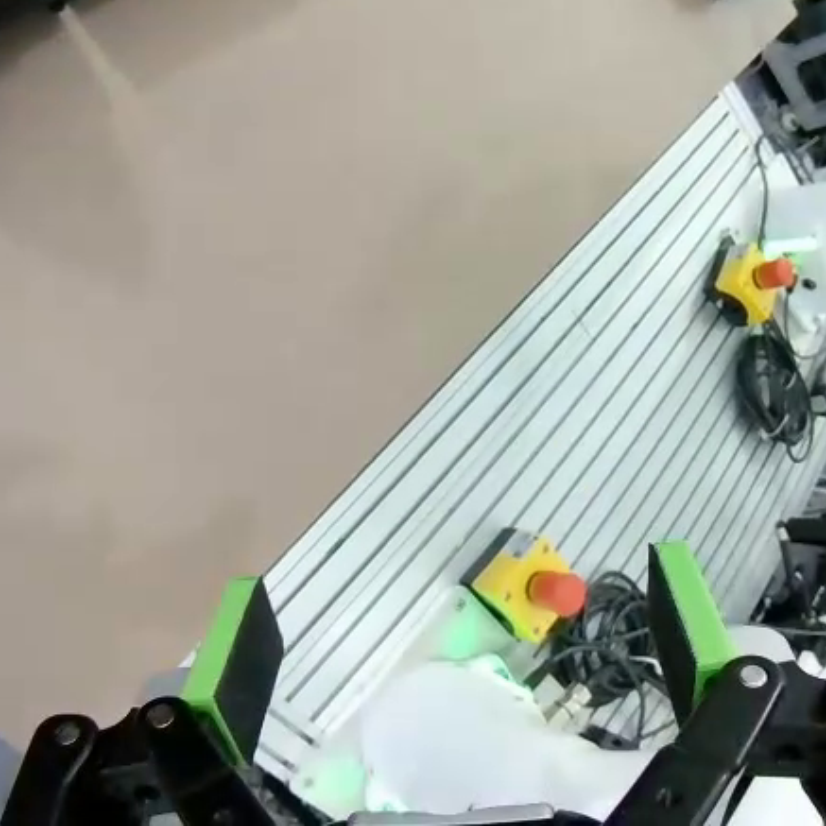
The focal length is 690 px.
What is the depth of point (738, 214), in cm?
88.7
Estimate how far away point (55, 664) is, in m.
0.317
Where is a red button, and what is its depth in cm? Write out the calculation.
Position in the image: (554, 590)
Endpoints: (527, 591), (584, 596)
Span in pixels = √((584 − 527)² + (596 − 591)²) = 57 px
Physical span ≈ 4.9 cm
Depth = focal length × physical span / span in pixels = 690 × 4.9 / 57 = 59.3 cm
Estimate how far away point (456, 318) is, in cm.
47.1
